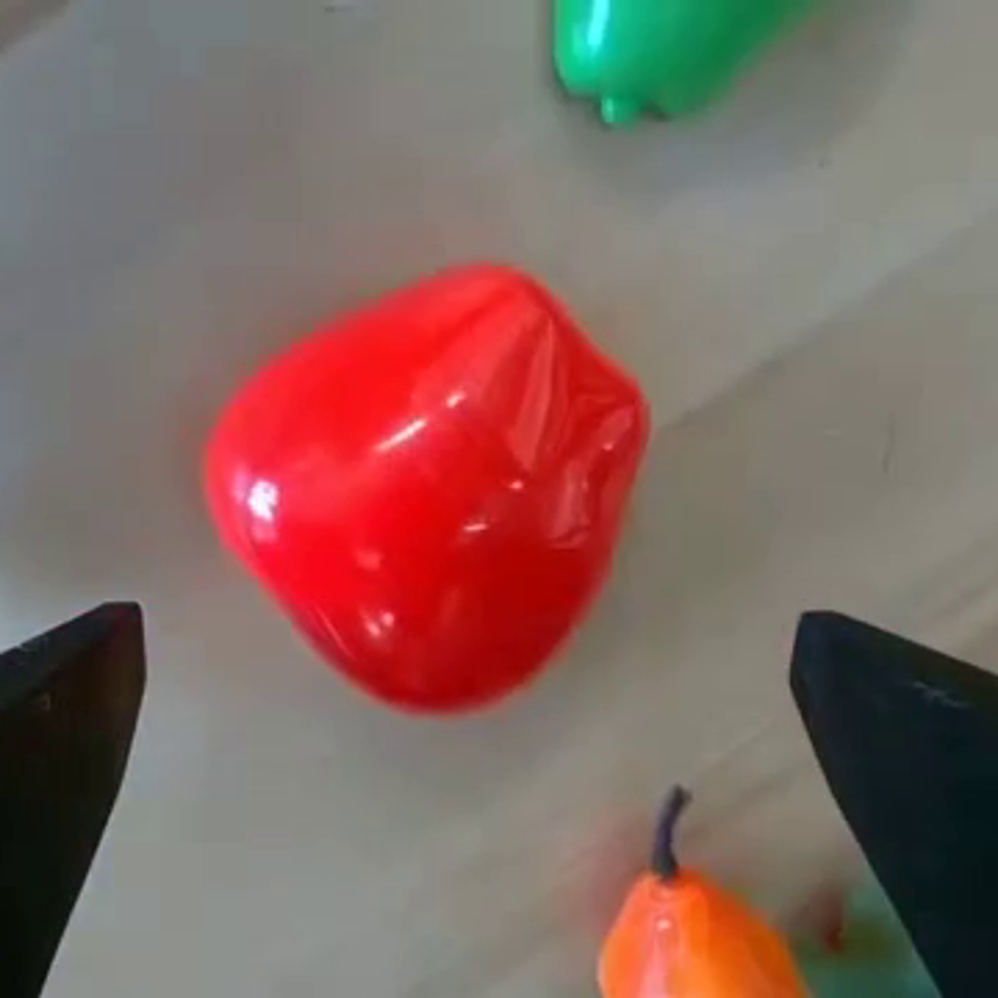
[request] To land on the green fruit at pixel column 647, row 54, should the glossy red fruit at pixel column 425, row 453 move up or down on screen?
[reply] Up
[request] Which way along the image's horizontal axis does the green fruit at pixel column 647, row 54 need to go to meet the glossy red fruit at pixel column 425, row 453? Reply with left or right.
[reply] Left
